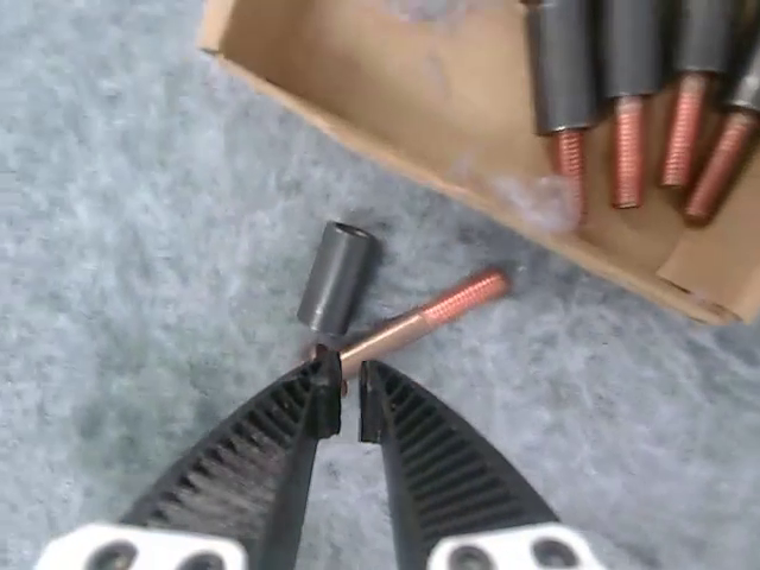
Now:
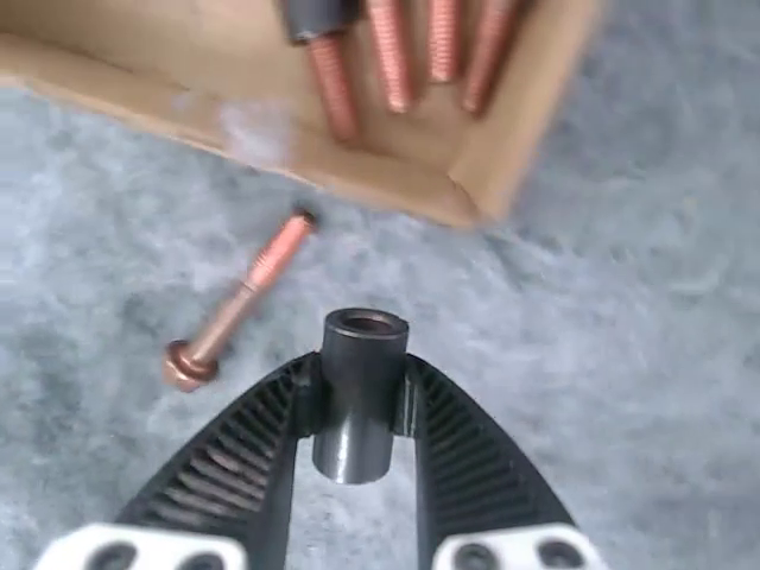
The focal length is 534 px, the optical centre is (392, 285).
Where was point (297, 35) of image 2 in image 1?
[553, 126]
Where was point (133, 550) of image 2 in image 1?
on the gripper
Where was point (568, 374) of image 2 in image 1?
[739, 497]
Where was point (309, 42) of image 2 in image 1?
[558, 133]
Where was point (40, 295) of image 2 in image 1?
[227, 324]
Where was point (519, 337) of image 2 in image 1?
[695, 449]
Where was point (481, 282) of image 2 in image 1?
[667, 383]
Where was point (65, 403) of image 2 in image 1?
hidden
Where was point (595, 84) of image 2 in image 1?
out of view
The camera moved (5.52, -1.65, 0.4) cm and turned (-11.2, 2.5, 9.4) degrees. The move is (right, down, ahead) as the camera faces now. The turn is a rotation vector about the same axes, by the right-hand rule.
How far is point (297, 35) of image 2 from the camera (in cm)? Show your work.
Match in image 1: (553, 126)
Lens distortion: small
With the camera's turn undone = (553, 126) rotated by (11.2, -2.5, -9.4) degrees = (502, -18)
Shift in x = 502 - 297 = 205 px
Pixels from centre = 502 - 392 = 110 px
Depth = (focal length · move right - pixels from centre · move ahead) / shift = (534 · 5.52 - 110 · 0.4) / 205 = (2947.68 - 44) / 205 = 2903.68 / 205 = 14.2 cm
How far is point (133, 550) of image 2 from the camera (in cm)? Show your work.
Match in image 1: it moves with the camera, so can't triangulate
Depth by eye ≈ 7.2 cm
